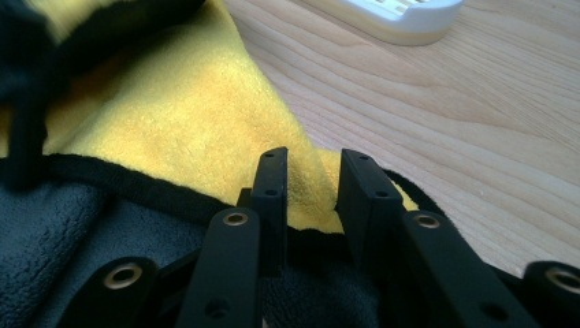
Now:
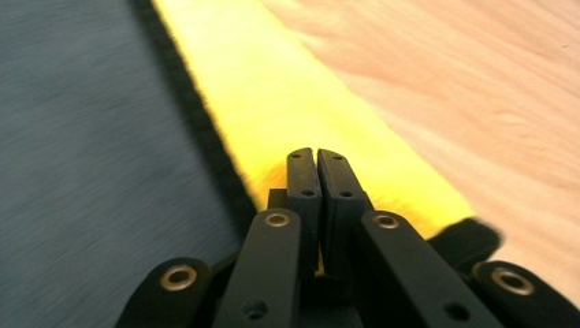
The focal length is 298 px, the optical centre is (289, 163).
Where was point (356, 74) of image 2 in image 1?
[464, 121]
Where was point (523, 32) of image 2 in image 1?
out of view
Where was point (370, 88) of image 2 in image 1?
[481, 134]
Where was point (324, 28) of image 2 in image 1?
[425, 77]
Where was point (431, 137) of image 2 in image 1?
[558, 183]
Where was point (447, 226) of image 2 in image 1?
out of view
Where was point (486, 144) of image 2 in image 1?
out of view
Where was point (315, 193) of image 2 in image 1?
on the gripper
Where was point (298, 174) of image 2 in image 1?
on the gripper
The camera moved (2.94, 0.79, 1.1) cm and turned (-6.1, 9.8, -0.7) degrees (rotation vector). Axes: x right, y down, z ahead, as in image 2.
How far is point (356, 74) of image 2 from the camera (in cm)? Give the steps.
Match in image 1: (464, 121)
Lens distortion: small
With the camera's turn undone = (464, 121) rotated by (6.1, -9.8, 0.7) degrees = (404, 94)
Disparity in x = 404 - 356 = 48 px
Pixels from centre = 404 - 289 = 115 px
Depth = (focal length × move right - pixels from centre × move ahead) / disparity = (298 × 2.94 - 115 × 1.1) / 48 = (876.12 - 126.5) / 48 = 749.62 / 48 = 15.6 cm
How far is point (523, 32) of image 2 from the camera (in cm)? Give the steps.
Match in image 1: out of view, so can't triangulate
Depth by eye ≈ 19.9 cm
